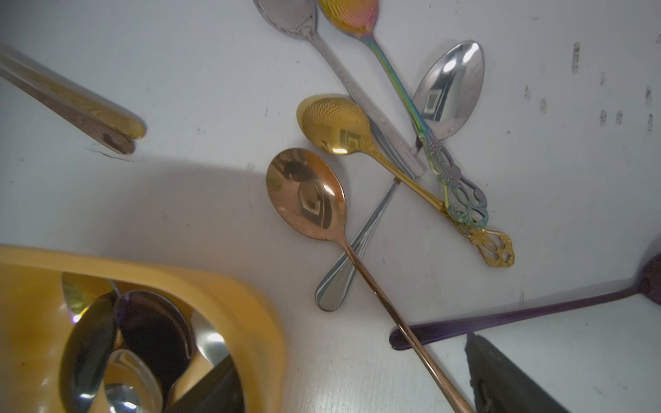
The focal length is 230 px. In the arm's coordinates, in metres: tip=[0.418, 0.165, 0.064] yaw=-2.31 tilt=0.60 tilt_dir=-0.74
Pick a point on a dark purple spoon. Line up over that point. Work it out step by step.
Dark purple spoon: at (430, 331)
Where the gripper would land: (349, 313)
Offset right in the picture ≈ 0.050 m
Offset up in the picture ≈ -0.011 m
Picture right, in the arm's axes = (cos(yaw), sin(yaw)) = (cos(-2.31), sin(-2.31)) = (-0.674, -0.739)
Picture up, in the arm's axes = (-sin(yaw), cos(yaw)) = (0.739, -0.674)
Move = offset right * picture right + offset up * picture up = 0.050 * (-0.674, -0.739) + (-0.011) * (0.739, -0.674) = (-0.042, -0.030) m
Goal = tip + move = (0.418, 0.165) + (-0.042, -0.030) = (0.376, 0.135) m
Distance to move = sqrt((-0.042)^2 + (-0.030)^2) = 0.052 m
Already lined up (within 0.02 m)? 0.052 >= 0.02, so no
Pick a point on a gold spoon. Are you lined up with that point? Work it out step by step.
Gold spoon: at (334, 122)
Where the gripper would land: (349, 313)
Offset right in the picture ≈ -0.011 m
Offset up in the picture ≈ 0.110 m
Picture right, in the arm's axes = (cos(yaw), sin(yaw)) = (cos(-2.31), sin(-2.31)) = (-0.674, -0.739)
Picture up, in the arm's axes = (-sin(yaw), cos(yaw)) = (0.739, -0.674)
Move = offset right * picture right + offset up * picture up = -0.011 * (-0.674, -0.739) + 0.110 * (0.739, -0.674) = (0.089, -0.066) m
Goal = tip + move = (0.418, 0.165) + (0.089, -0.066) = (0.507, 0.099) m
Distance to move = sqrt(0.089^2 + (-0.066)^2) = 0.111 m
Lined up (within 0.02 m)? 0.111 >= 0.02, so no
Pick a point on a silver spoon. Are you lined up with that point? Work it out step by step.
Silver spoon: at (290, 16)
Where the gripper would land: (349, 313)
Offset right in the picture ≈ -0.043 m
Offset up in the picture ≈ 0.187 m
Picture right, in the arm's axes = (cos(yaw), sin(yaw)) = (cos(-2.31), sin(-2.31)) = (-0.674, -0.739)
Picture up, in the arm's axes = (-sin(yaw), cos(yaw)) = (0.739, -0.674)
Move = offset right * picture right + offset up * picture up = -0.043 * (-0.674, -0.739) + 0.187 * (0.739, -0.674) = (0.167, -0.094) m
Goal = tip + move = (0.418, 0.165) + (0.167, -0.094) = (0.585, 0.071) m
Distance to move = sqrt(0.167^2 + (-0.094)^2) = 0.192 m
Lined up (within 0.02 m)? 0.192 >= 0.02, so no
